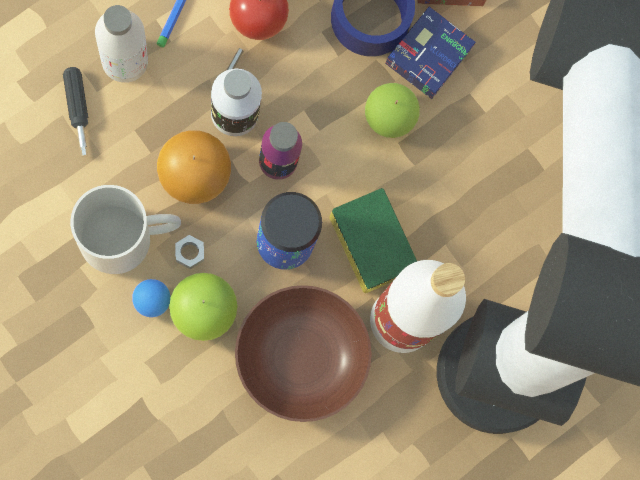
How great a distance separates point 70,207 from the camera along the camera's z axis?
5.110 ft

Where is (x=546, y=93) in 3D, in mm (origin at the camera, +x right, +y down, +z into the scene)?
(272, -176, 1632)

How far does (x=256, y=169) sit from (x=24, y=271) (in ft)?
0.951

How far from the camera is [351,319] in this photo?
153.1 cm

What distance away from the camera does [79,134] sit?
1.560 metres

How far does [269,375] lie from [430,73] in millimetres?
401

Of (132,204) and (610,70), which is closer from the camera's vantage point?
(610,70)

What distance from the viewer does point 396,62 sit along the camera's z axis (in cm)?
159.6

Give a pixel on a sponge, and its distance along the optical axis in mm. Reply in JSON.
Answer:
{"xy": [372, 239], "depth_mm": 1539}

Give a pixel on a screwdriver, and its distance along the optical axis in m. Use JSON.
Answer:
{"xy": [76, 104], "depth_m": 1.560}

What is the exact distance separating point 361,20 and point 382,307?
379mm

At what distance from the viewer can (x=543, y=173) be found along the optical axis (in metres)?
1.613

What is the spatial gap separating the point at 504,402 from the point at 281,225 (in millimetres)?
299

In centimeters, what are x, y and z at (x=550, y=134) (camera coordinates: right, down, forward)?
(27.5, -12.6, 162.3)

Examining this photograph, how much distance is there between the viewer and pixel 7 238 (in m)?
1.545

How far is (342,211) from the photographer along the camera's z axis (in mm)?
1542

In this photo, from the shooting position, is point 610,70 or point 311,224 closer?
point 610,70

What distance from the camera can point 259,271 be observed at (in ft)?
5.126

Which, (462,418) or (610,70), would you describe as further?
(462,418)
